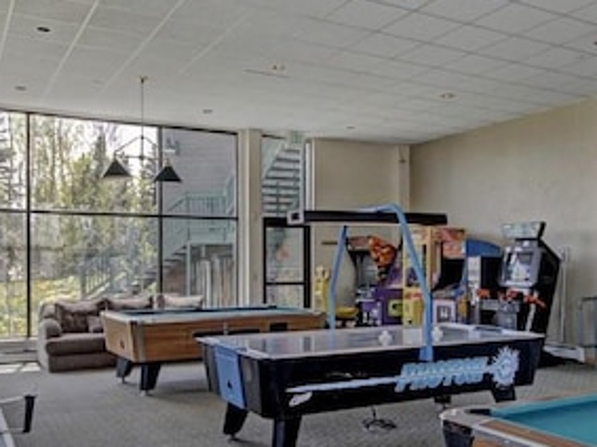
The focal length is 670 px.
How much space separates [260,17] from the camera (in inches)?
228

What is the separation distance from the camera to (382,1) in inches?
211

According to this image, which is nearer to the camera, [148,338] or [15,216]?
[148,338]

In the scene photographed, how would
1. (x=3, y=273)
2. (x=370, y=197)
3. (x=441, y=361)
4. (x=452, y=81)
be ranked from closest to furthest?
(x=441, y=361) < (x=452, y=81) < (x=3, y=273) < (x=370, y=197)

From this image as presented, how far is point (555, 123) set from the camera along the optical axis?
8721 mm

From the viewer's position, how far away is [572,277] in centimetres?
836

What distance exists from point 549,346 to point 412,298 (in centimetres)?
202

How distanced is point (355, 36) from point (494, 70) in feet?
6.01

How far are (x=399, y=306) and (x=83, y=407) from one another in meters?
5.14

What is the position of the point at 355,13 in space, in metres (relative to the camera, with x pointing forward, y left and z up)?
(5.63, -0.50, 1.74)

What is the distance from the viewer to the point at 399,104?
343 inches

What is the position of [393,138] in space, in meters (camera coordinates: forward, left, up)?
(11.15, -1.63, 1.42)

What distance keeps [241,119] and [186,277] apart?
2570 mm

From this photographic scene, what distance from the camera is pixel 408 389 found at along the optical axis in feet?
15.0

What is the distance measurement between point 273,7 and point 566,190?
4968mm

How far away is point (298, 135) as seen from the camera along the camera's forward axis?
11133 millimetres

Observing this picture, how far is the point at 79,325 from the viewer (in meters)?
8.77

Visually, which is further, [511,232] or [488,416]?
[511,232]

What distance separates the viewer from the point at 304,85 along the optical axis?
7.90 metres

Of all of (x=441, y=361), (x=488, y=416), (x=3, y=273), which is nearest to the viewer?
(x=488, y=416)

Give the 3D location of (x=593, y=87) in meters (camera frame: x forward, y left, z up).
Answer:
(7.64, -3.50, 1.60)

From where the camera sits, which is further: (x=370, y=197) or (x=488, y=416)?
(x=370, y=197)

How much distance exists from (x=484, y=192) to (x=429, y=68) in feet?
11.3
